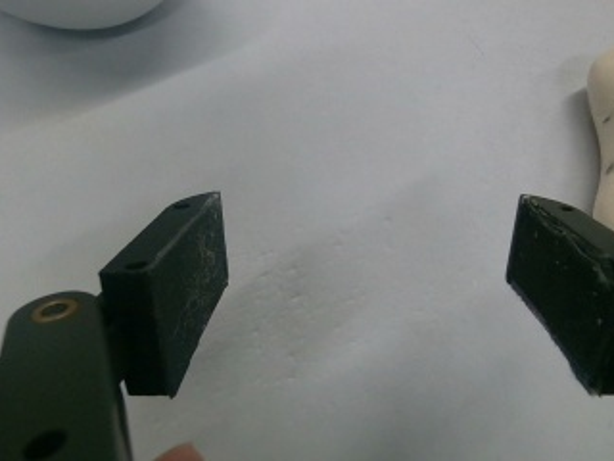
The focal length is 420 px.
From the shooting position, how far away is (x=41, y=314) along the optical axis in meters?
0.07

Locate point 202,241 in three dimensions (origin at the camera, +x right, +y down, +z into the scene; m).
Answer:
(-0.022, 0.002, 0.092)

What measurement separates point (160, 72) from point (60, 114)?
0.123 ft

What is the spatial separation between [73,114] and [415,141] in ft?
0.41

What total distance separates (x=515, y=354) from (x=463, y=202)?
0.178 feet

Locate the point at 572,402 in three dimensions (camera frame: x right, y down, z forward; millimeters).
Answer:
(83, 54, 123)

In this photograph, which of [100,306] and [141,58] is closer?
[100,306]

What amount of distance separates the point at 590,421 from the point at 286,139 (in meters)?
0.14

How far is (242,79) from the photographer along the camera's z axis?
162 millimetres

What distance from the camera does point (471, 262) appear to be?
0.14 m

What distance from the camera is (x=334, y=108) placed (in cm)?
15.9

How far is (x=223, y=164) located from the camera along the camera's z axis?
0.486ft

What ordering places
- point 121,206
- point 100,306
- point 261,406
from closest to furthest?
point 100,306 → point 261,406 → point 121,206

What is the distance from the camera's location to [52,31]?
166mm

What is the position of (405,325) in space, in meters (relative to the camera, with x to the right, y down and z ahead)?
(0.032, 0.030, 0.130)

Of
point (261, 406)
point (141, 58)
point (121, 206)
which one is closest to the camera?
point (261, 406)

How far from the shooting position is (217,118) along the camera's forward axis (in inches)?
6.10

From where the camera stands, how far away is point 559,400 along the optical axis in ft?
0.40

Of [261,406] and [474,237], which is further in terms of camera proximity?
[474,237]

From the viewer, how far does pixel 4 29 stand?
165 mm

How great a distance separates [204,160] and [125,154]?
0.03 metres

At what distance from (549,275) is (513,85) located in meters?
0.12

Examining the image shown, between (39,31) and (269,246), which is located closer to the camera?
(269,246)
